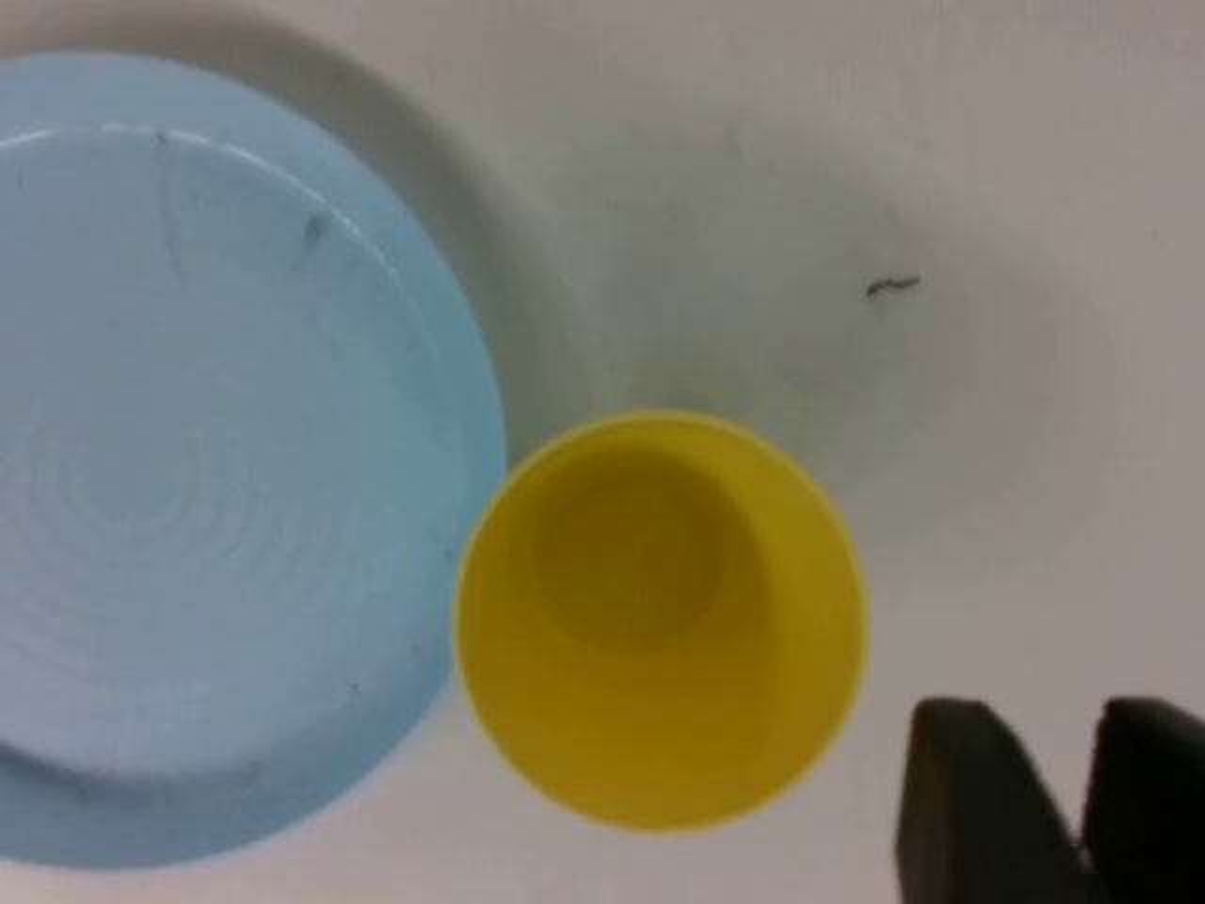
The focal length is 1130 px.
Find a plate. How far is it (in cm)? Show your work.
Location: (206, 452)
Endpoints: (251, 157), (251, 839)
Apparent size = 839 - 157 = 682 px
Actual size ~ 17.3 cm
Depth = focal length * actual size / apparent size = 1130 * 17.3 / 682 = 28.7 cm
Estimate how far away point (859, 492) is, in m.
0.307
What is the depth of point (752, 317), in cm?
30.3
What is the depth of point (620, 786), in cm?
22.8
